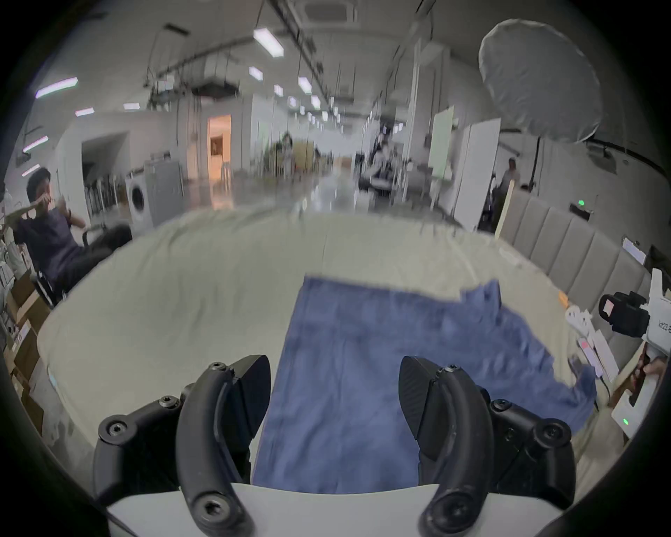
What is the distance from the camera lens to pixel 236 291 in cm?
41.8

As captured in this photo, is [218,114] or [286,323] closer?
[286,323]

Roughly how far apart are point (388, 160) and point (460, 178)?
4.934 feet

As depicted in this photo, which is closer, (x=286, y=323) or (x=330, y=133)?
(x=286, y=323)

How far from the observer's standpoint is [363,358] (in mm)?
308

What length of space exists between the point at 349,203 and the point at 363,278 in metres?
3.168

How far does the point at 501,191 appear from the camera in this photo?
3259 millimetres

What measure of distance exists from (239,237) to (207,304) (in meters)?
0.359

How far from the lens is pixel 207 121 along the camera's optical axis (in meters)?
4.806

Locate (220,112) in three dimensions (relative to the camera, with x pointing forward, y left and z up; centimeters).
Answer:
(476.0, 404.8, 553.6)

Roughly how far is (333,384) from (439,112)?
679.2 centimetres

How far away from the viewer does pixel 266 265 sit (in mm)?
520

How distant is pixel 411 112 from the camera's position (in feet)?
14.124

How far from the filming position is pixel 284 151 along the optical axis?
5378 millimetres

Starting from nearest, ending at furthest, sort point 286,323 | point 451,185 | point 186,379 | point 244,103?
point 186,379 → point 286,323 → point 451,185 → point 244,103

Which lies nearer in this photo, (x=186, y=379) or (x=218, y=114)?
(x=186, y=379)

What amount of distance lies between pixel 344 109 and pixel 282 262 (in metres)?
7.393

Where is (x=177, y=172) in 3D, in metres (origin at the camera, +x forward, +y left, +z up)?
(1.780, 1.981, 1.215)

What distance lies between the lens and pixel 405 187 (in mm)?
4177

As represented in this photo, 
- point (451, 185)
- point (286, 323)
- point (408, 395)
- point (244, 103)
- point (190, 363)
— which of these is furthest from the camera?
point (244, 103)

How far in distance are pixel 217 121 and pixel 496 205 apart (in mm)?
8948

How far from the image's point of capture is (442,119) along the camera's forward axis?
2.939 m

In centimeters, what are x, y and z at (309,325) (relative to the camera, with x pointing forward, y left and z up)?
(36.0, 4.9, -10.4)
